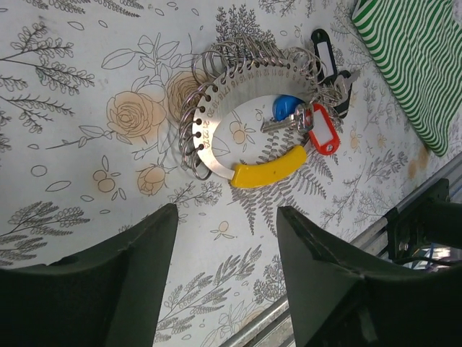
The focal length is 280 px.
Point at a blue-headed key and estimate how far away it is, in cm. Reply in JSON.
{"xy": [286, 108], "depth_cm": 22.6}
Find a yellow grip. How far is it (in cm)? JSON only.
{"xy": [267, 168], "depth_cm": 21.9}
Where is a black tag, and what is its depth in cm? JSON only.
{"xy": [323, 50], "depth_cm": 25.0}
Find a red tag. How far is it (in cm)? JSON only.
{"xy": [323, 130], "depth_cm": 24.3}
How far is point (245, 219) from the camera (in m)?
0.22
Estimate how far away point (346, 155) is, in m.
0.29
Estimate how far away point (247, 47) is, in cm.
20.3
